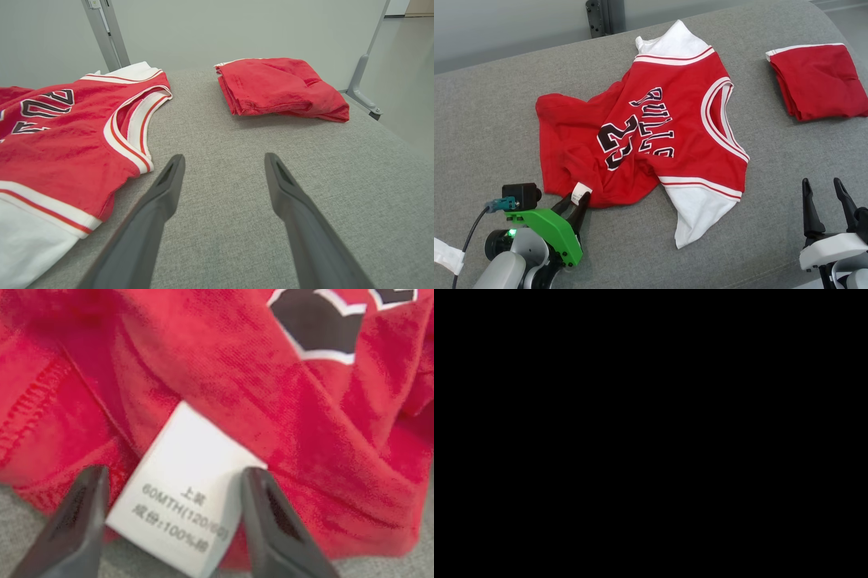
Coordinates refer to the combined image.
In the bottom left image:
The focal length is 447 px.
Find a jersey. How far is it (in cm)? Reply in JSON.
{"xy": [165, 307], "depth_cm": 9.9}
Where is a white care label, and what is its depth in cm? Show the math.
Position in the image: (178, 493)
Endpoints: (153, 556), (227, 435)
Size in pixels = √((227 − 153)² + (556 − 435)²) = 142 px
Physical size ≈ 3.3 cm
Depth = focal length × physical size / size in pixels = 447 × 3.3 / 142 = 10.4 cm
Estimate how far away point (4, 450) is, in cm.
10.5
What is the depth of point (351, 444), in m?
0.107
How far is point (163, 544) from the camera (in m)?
0.102
